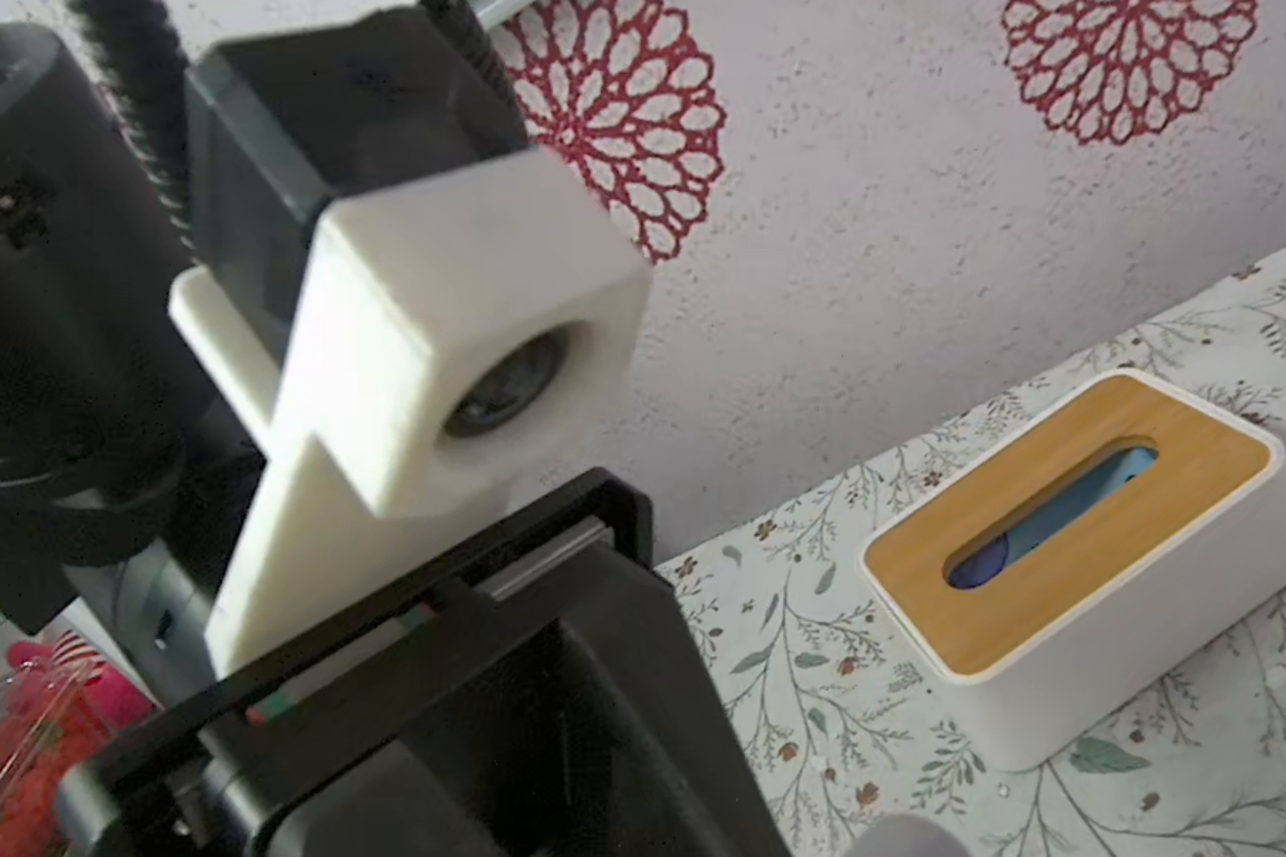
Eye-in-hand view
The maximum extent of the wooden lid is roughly 173 mm.
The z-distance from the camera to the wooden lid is 432 mm.
